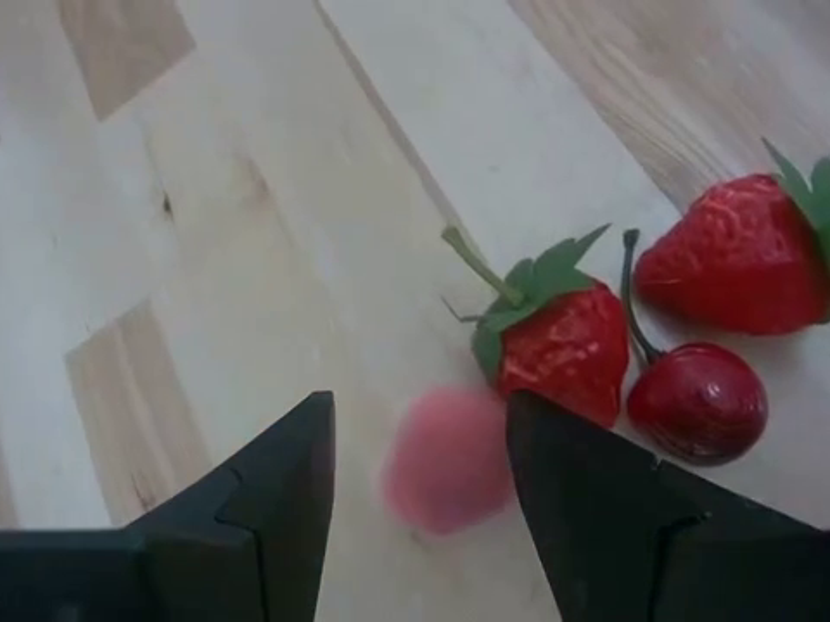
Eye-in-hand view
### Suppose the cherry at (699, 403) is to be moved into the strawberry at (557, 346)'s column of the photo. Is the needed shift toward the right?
no

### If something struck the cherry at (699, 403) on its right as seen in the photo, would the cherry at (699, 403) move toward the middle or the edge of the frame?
the middle

